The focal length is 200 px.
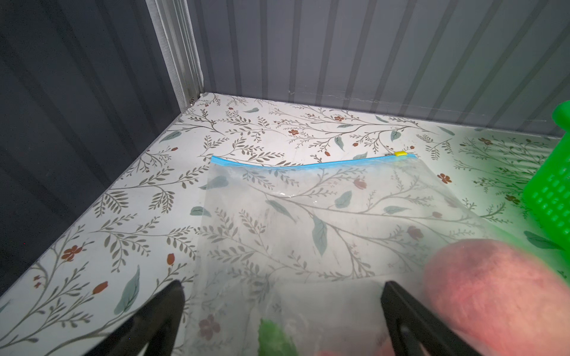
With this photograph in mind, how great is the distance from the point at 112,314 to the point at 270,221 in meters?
0.14

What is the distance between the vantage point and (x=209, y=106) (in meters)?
0.36

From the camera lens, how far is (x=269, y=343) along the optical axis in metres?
0.14

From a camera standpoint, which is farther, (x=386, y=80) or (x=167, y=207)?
(x=386, y=80)

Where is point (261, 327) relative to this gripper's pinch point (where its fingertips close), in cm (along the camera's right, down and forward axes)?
(-1.7, 5.1, 4.8)

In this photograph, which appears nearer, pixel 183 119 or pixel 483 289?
pixel 483 289

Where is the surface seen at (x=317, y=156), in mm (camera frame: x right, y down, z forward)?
(46, -27, 278)

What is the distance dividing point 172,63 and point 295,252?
1.229ft

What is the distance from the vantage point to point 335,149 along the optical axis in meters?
0.29

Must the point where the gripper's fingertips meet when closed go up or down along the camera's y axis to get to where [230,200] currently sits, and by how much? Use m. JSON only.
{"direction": "up", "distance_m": 0.026}

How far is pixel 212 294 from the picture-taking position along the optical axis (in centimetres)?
15.7

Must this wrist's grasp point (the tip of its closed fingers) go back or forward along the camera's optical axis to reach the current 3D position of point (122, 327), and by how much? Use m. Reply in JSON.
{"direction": "back", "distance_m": 0.028}

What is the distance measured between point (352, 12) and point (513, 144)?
0.33m

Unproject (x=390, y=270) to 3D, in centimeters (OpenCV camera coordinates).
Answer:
(9.3, 7.7, 17.6)

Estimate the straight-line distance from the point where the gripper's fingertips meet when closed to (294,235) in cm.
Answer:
10.0

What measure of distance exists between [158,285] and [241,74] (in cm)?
35.6

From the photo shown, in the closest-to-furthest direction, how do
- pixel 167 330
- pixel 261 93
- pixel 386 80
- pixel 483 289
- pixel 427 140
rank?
pixel 167 330 → pixel 483 289 → pixel 427 140 → pixel 386 80 → pixel 261 93

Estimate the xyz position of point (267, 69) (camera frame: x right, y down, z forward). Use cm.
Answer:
(-3.2, -19.1, 37.8)

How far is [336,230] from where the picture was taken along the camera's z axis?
0.20 meters

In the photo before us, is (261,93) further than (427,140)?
Yes

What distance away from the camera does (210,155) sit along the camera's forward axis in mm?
270

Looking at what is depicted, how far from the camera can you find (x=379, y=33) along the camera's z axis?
31.7cm

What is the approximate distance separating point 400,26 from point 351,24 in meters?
0.07

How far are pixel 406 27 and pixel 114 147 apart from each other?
0.47m

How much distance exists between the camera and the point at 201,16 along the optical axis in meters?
0.34

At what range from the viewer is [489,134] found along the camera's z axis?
34.2 cm

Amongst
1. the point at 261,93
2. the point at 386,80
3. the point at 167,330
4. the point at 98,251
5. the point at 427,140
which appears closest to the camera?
the point at 167,330
